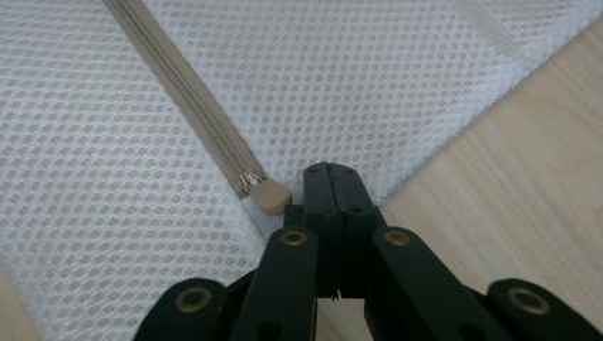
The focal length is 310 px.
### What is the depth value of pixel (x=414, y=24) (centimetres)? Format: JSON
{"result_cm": 12.7}

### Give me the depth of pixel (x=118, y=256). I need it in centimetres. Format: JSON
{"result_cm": 10.6}

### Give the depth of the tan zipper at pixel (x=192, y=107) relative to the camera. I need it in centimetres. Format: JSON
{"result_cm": 11.6}

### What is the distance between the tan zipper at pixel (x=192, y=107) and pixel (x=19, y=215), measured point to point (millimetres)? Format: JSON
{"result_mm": 69}

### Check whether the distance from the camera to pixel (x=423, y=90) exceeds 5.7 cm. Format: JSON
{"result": true}

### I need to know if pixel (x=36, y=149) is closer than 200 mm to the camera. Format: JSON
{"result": true}

